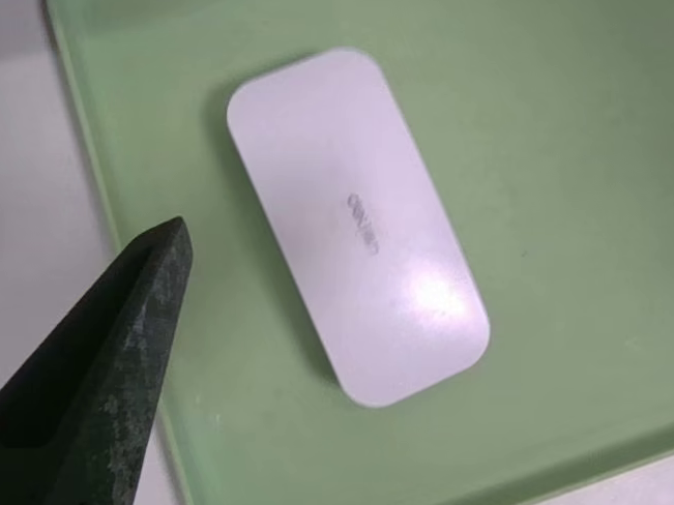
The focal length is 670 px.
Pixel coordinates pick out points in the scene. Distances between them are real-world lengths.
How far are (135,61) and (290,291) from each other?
4.32 inches

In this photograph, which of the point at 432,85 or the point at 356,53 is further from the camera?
the point at 432,85

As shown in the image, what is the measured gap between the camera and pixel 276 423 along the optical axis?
10.43 inches

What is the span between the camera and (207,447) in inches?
10.35

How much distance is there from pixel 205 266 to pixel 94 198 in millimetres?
51

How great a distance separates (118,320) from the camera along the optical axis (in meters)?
0.095

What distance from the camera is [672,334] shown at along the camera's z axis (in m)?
0.277

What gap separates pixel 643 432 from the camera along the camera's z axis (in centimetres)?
27.4

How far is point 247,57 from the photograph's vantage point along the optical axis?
274mm

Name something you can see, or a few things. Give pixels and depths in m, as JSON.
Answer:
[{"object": "white flat case", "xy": [356, 223], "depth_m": 0.240}, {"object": "green tray", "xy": [658, 144], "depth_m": 0.283}]

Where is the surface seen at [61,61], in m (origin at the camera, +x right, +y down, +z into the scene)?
(-0.108, -0.075, 0.272)

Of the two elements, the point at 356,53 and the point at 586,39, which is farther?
the point at 586,39

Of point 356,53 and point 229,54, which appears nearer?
point 356,53

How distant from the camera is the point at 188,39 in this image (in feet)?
0.896

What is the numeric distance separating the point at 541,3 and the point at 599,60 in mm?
35

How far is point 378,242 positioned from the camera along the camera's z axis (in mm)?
240

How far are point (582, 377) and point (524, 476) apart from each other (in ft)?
0.157

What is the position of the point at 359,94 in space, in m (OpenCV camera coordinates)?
(0.009, -0.058, 0.247)
